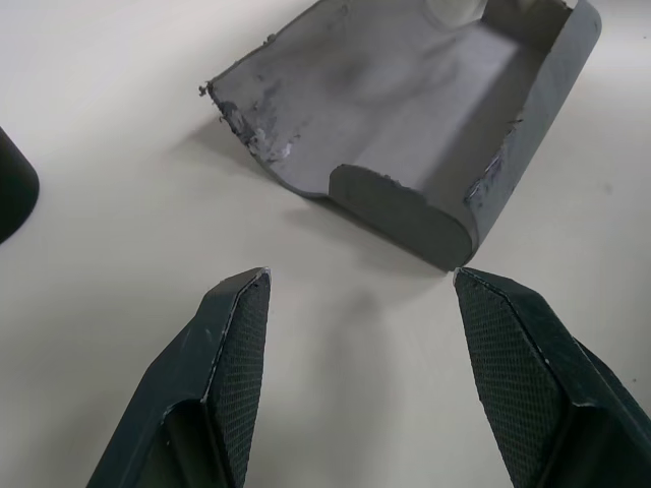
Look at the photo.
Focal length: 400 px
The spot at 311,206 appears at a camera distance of 16.2 cm.
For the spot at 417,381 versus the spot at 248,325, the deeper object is the spot at 417,381.
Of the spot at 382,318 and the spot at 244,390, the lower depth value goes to the spot at 244,390.
